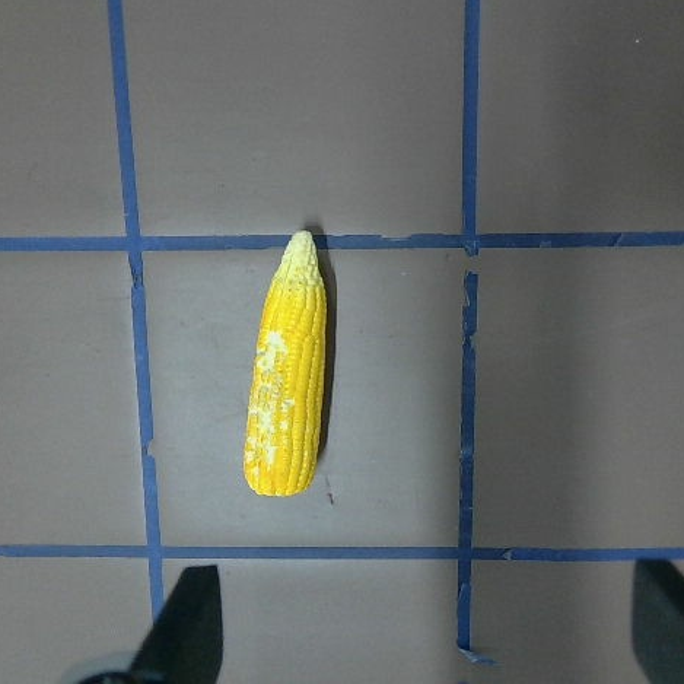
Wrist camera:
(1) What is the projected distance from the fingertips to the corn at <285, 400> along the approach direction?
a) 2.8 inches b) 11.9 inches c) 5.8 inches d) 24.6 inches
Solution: b
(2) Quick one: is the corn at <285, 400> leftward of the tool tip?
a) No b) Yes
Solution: b
